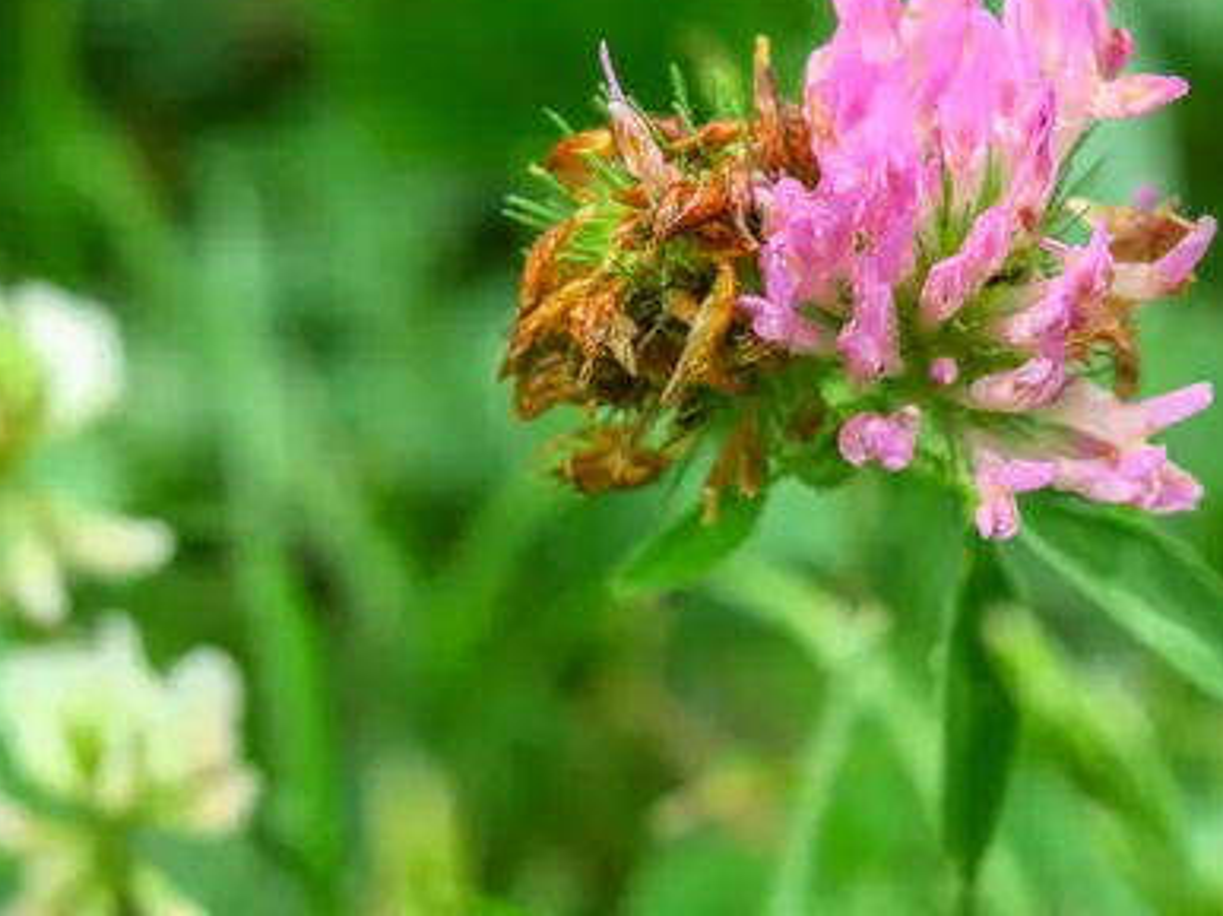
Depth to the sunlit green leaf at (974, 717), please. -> Depth: 142 millimeters.
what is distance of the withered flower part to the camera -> 136 millimeters from the camera.
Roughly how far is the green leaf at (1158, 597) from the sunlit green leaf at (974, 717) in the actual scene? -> It comes to 9 millimeters.
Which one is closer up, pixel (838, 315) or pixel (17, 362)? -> That's pixel (838, 315).
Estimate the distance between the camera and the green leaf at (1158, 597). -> About 146 millimeters from the camera.
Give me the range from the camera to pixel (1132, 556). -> It's 145 millimeters away.
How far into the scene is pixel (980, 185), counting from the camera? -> The depth is 139 millimeters.
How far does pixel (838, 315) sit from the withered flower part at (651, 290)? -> Roughly 7 millimeters.
